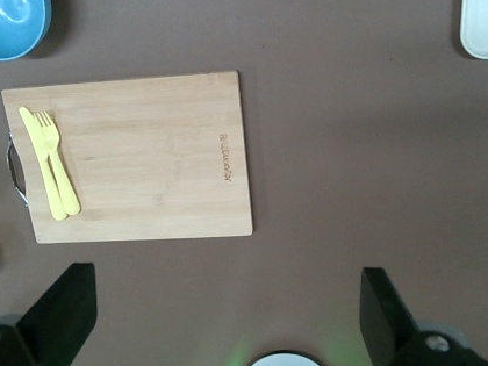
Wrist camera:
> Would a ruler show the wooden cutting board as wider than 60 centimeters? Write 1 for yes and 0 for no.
0
